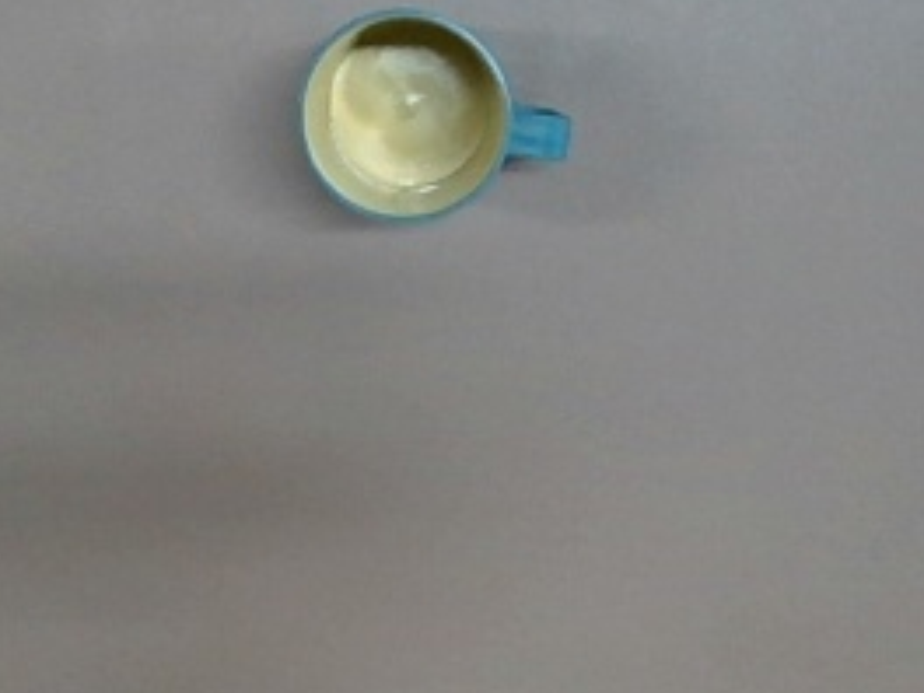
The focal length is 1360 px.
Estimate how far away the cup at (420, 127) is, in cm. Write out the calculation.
Real size: about 8.8 cm
Endpoints: (351, 205), (488, 51)
Size in pixels = sqrt((488 - 351)^2 + (205 - 51)^2) = 206 px
Distance from the camera = focal length * real size / size in pixels = 1360 * 8.8 / 206 = 58.1 cm
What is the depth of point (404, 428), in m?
0.639
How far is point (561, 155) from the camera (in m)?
0.592
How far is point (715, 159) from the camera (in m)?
0.607
